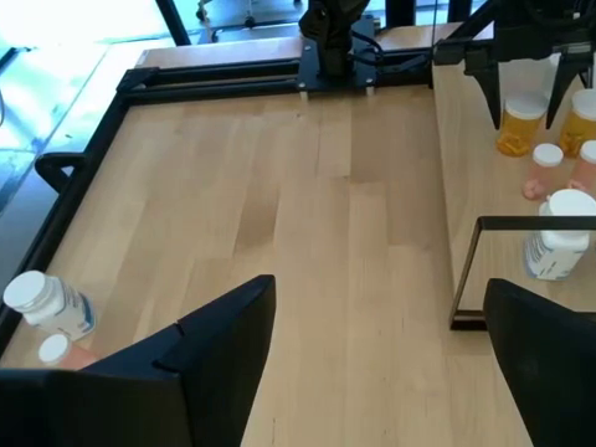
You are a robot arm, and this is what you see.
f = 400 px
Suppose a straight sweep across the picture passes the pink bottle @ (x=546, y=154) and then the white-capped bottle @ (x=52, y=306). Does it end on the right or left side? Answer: Left.
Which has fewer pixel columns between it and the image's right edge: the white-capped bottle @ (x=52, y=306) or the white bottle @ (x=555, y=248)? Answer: The white bottle.
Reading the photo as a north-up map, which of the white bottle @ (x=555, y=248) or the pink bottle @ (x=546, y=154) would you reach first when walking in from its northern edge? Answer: The pink bottle.
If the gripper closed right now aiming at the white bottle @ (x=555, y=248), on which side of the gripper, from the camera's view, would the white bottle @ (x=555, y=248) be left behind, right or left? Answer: Right.
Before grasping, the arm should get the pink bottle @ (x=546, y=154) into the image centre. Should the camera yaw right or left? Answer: Right.
